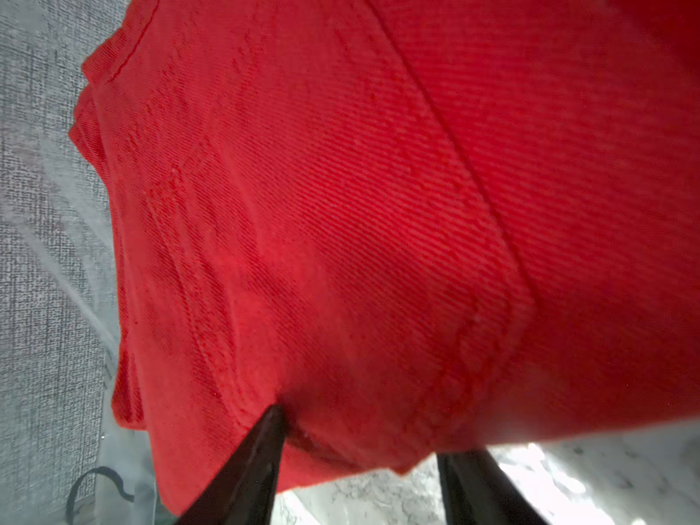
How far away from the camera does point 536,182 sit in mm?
54

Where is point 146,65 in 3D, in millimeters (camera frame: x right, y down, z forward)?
(-99, -89, 144)

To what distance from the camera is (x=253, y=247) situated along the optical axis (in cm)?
10.1

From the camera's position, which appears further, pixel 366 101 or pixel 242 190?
pixel 242 190

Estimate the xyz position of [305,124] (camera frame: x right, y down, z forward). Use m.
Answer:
(-0.012, -0.035, 0.079)

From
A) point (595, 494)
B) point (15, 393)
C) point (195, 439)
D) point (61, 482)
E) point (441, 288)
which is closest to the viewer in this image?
point (441, 288)

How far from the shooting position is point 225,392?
0.114m

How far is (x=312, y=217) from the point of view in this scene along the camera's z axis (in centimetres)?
8.0

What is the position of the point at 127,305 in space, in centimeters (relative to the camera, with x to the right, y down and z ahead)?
(-11.4, 2.0, 15.5)

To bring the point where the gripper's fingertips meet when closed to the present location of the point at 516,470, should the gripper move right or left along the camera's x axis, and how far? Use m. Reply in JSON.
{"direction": "right", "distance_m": 0.056}

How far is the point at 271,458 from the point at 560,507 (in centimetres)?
9.6

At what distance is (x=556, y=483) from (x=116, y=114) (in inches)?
9.89

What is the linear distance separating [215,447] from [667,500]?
0.146 meters

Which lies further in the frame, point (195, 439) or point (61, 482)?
point (61, 482)

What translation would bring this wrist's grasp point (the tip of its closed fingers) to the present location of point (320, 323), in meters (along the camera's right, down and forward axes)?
(-0.012, -0.032, -0.011)

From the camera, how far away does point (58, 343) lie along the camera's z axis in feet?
1.459

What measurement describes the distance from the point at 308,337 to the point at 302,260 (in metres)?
0.022

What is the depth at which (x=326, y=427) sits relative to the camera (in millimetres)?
89

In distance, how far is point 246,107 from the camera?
0.311ft

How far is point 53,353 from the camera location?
0.443m

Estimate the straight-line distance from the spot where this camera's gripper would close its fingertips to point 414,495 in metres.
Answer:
0.066

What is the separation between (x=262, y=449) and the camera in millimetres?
79

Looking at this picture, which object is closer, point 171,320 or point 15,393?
point 171,320

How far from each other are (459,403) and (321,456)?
53mm

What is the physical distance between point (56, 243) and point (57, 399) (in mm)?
230

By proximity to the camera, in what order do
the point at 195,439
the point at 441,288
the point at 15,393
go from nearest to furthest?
the point at 441,288 < the point at 195,439 < the point at 15,393

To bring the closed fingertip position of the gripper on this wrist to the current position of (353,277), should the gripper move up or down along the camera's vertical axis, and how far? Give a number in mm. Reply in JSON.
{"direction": "up", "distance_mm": 45}
